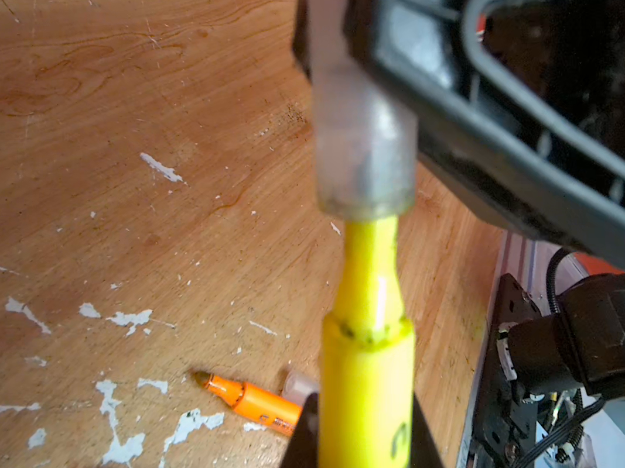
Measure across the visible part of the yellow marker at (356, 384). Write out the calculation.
Physical span ≈ 1.4 cm
Edge pixels: (321, 383), (411, 386)
Apparent span = √((411 - 321)² + (386 - 383)²) = 90 px
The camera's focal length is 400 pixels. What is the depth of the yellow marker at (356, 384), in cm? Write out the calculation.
Distance from the camera = focal length · physical span / apparent span = 400 · 1.4 / 90 = 6.2 cm
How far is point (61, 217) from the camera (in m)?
0.206
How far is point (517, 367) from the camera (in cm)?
37.1
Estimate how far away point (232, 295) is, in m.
0.247
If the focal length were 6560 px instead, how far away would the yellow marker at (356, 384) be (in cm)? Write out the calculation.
Distance from the camera = focal length · physical span / apparent span = 6560 · 1.4 / 90 = 102.0 cm
